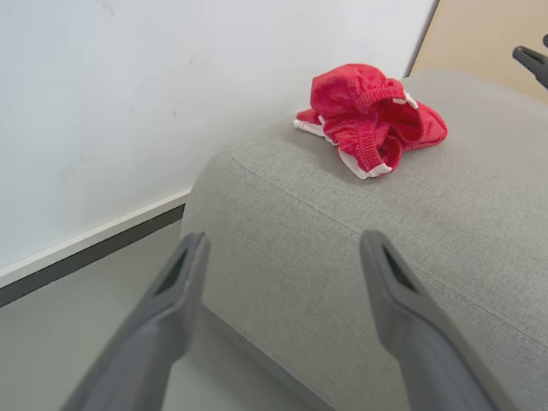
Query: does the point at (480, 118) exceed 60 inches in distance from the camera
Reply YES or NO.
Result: NO.
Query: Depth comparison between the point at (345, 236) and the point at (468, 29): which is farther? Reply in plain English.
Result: The point at (468, 29) lies farther out.
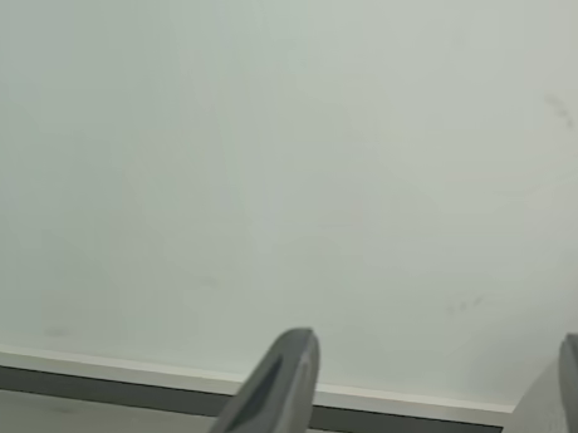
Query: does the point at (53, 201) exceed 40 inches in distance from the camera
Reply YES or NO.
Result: NO.
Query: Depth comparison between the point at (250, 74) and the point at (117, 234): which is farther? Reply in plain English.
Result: The point at (117, 234) lies farther out.
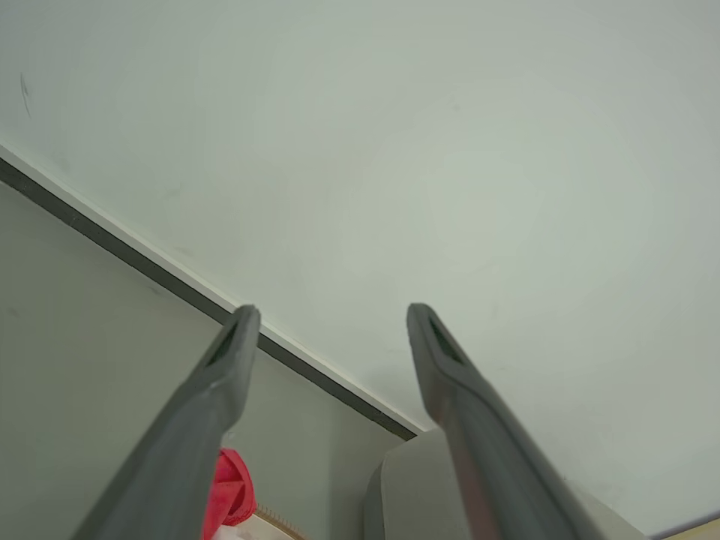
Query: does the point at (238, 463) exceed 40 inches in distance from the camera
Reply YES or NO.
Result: NO.
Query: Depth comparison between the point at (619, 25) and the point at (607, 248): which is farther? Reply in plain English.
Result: The point at (607, 248) lies farther out.
